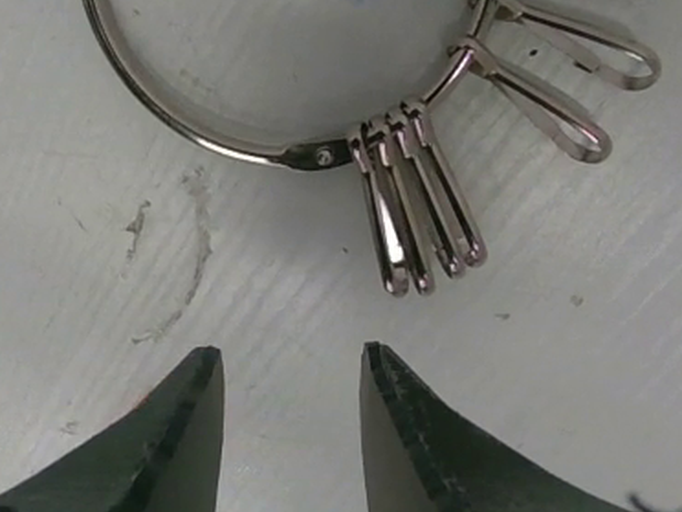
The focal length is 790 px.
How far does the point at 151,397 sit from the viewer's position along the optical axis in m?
0.112

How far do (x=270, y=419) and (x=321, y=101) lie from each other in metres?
0.081

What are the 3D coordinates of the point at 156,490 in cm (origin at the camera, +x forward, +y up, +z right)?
(8.1, -2.4, -1.9)

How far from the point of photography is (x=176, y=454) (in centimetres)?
9.2

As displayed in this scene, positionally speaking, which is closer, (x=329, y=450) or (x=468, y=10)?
(x=468, y=10)

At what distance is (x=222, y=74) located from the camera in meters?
0.165

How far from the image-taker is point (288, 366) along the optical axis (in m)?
0.192

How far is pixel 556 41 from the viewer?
16.0cm

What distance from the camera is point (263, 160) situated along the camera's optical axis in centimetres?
16.6

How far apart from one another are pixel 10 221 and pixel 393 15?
9.8 centimetres

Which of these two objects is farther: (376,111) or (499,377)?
(499,377)

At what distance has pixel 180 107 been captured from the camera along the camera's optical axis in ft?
0.552

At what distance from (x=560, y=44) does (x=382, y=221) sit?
0.165ft

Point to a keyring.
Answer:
(252, 151)

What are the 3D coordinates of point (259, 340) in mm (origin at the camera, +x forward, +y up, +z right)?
(189, -20, -20)

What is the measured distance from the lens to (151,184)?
0.175m

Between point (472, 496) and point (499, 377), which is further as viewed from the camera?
point (499, 377)

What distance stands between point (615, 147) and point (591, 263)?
26 mm
